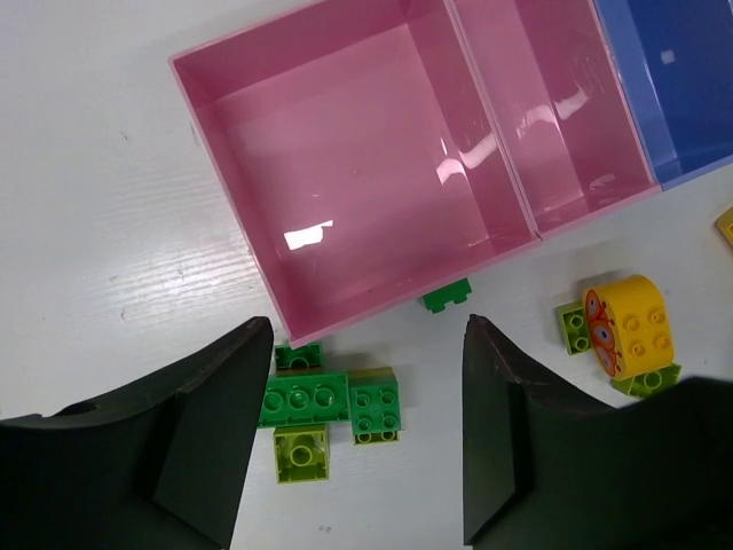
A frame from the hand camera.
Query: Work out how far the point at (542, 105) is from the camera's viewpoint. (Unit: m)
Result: 0.313 m.
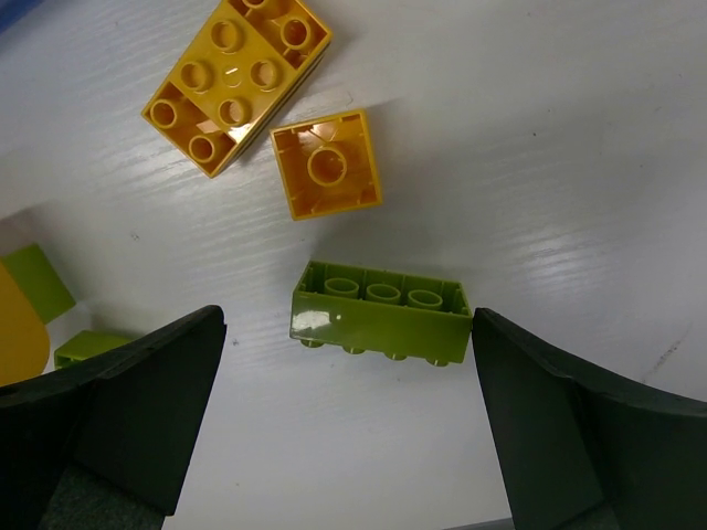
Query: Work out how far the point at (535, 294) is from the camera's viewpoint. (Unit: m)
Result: 0.176 m.
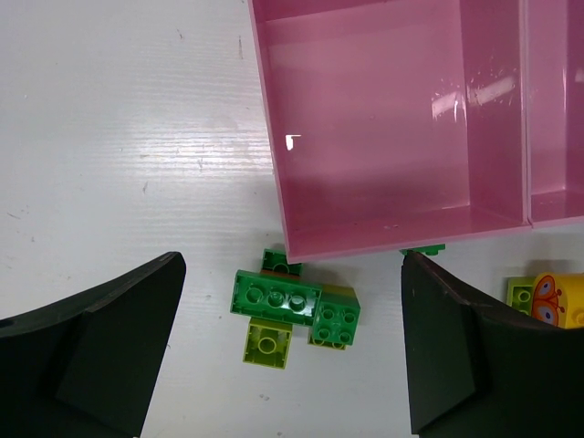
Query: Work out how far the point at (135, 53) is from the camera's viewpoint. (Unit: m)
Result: 0.272 m.
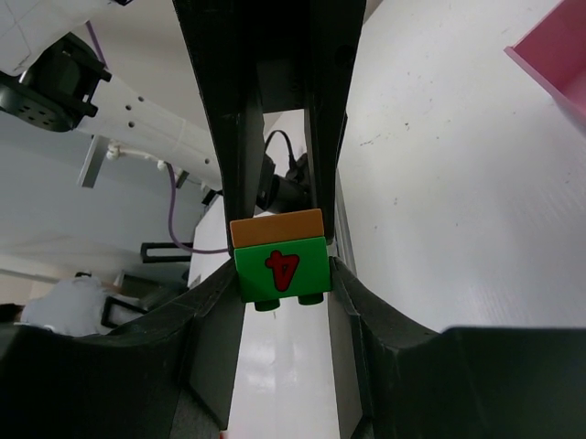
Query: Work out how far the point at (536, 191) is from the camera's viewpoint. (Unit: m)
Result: 0.295 m.
